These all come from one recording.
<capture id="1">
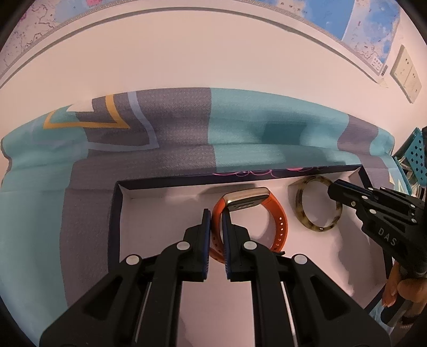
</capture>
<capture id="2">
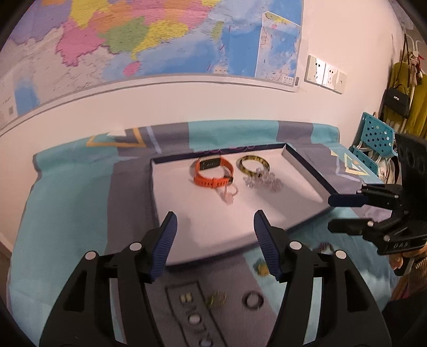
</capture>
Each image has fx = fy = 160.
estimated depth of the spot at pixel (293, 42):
29 cm
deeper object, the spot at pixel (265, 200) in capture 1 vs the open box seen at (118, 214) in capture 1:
the spot at pixel (265, 200) in capture 1
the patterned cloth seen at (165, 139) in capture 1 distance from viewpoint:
19 cm
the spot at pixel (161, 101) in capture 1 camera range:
16 cm
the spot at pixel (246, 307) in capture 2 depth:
13 cm
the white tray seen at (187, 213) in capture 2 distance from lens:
22 cm
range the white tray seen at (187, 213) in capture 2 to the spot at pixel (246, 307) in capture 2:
15 cm
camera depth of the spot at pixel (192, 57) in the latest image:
27 cm
